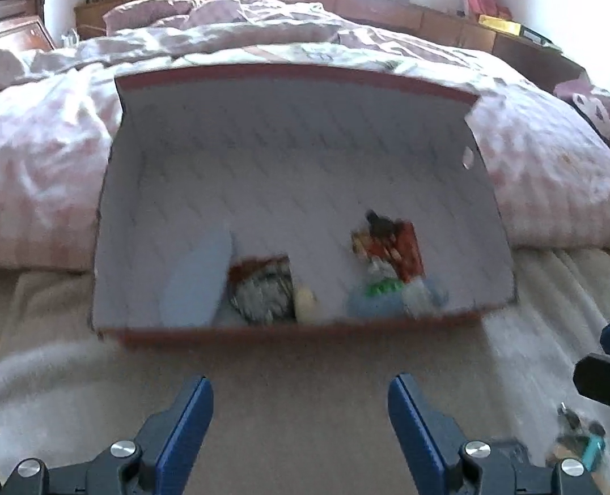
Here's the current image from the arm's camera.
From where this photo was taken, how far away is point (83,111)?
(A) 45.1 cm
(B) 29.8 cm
(B) 29.8 cm
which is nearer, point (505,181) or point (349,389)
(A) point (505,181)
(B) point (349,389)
(B) point (349,389)
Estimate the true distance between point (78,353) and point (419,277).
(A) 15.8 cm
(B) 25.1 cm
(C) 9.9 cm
(B) 25.1 cm
